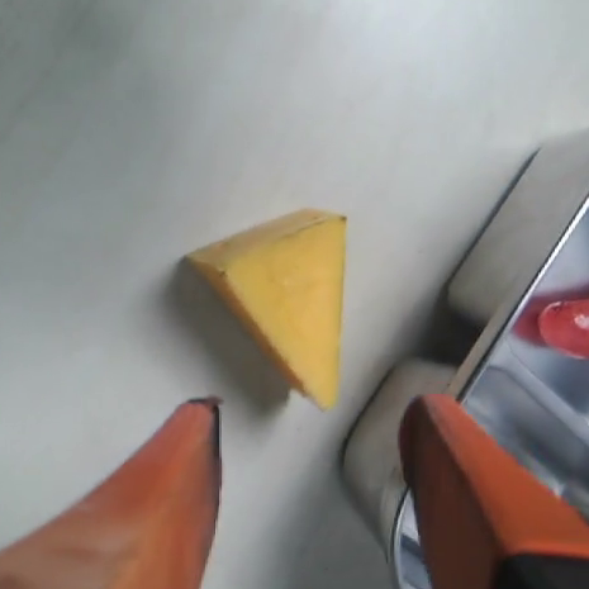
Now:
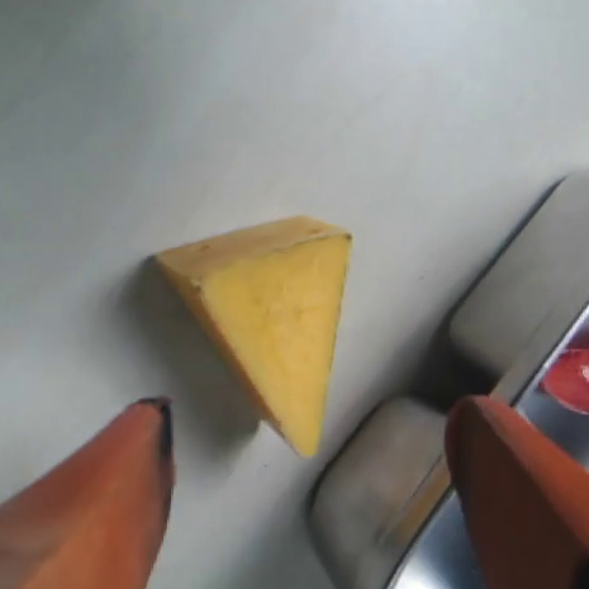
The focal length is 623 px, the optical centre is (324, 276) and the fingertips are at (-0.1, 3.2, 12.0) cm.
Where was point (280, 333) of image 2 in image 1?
[294, 305]
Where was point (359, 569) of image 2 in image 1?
[381, 501]
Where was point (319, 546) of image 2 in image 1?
[351, 492]
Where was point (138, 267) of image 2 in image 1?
[174, 268]
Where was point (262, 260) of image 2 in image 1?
[273, 245]
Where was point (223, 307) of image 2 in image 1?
[245, 287]
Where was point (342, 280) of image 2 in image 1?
[342, 255]
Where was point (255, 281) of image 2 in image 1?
[269, 263]
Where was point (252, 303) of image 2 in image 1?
[268, 282]
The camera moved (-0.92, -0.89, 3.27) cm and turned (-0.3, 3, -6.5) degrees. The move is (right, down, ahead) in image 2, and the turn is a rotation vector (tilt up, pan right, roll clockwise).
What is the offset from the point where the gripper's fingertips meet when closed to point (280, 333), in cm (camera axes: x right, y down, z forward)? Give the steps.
In image 1: (294, 305)
Lens distortion: small
Without the rotation = (294, 305) rotated by (0.3, -3, 6.5) degrees = (258, 296)
Disparity in y = 296 − 333 = -37 px
Pixels from centre = 296 − 276 = 20 px
Depth = (focal length × move down − pixels from centre × move ahead) / disparity = (623 × (-0.89) − 20 × 3.27) / (-37) = (-554.47 − 65.4) / (-37) = -619.87 / (-37) = 16.8 cm
Right of the camera = (x − centre x) × depth / focal length = (280 − 324) × 16.8 / 623 = -1.2 cm
Down from the camera = (y − centre y) × depth / focal length = (333 − 276) × 16.8 / 623 = 1.5 cm
Offset = (right, down, depth) − fingertips = (-1.2, 1.5, 16.8) − (-0.1, 3.2, 12.0) = (-1.1, -1.7, 4.8) cm
Between the fingers? no
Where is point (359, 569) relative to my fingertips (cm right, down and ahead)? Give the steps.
In image 1: (381, 501)
Lens distortion: small
Without the rotation = (381, 501) rotated by (0.3, -3, 6.5) degrees = (323, 500)
Disparity in y = 500 − 569 = -69 px
Pixels from centre = 500 − 276 = 224 px
Depth = (focal length × move down − pixels from centre × move ahead) / disparity = (623 × (-0.89) − 224 × 3.27) / (-69) = (-554.47 − 732.48) / (-69) = -1286.95 / (-69) = 18.7 cm
Right of the camera = (x − centre x) × depth / focal length = (359 − 324) × 18.7 / 623 = 1.1 cm
Down from the camera = (y − centre y) × depth / focal length = (569 − 276) × 18.7 / 623 = 8.8 cm
Offset = (right, down, depth) − fingertips = (1.1, 8.8, 18.7) − (-0.1, 3.2, 12.0) = (1.2, 5.6, 6.7) cm
Between the fingers? no
